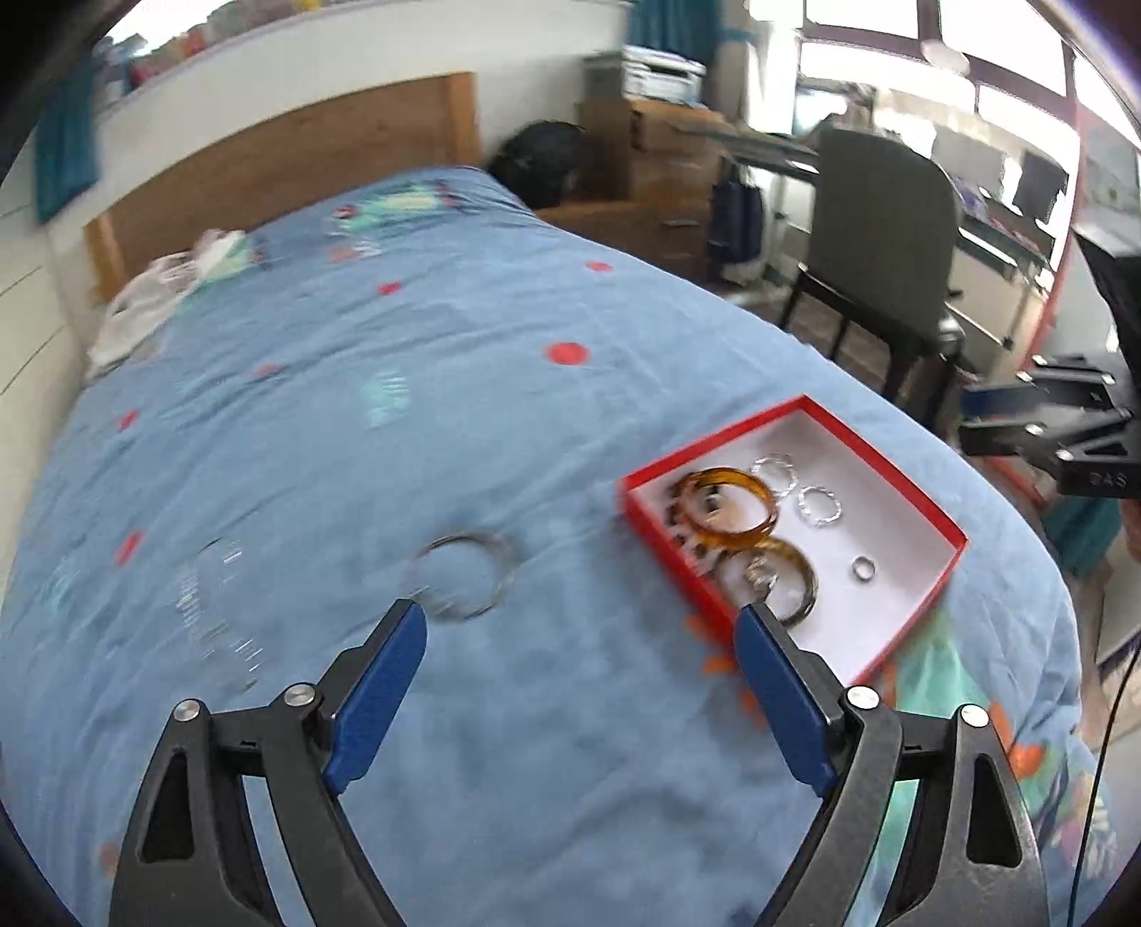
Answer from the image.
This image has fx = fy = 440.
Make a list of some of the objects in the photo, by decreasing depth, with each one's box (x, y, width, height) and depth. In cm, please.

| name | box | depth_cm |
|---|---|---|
| wooden cabinet | [538, 200, 172, 82] | 159.1 |
| black bag | [708, 176, 56, 89] | 135.7 |
| wooden cabinet | [578, 98, 150, 102] | 125.3 |
| black bag | [488, 121, 102, 89] | 123.7 |
| dark chair | [779, 128, 185, 300] | 69.9 |
| amber bracelet | [673, 467, 106, 84] | 32.3 |
| silver ring | [408, 531, 108, 90] | 30.1 |
| amber bracelet | [712, 538, 107, 90] | 29.3 |
| red and white box | [620, 396, 348, 290] | 28.8 |
| silver ring | [743, 553, 36, 49] | 28.1 |
| silver ring | [851, 555, 26, 28] | 28.1 |

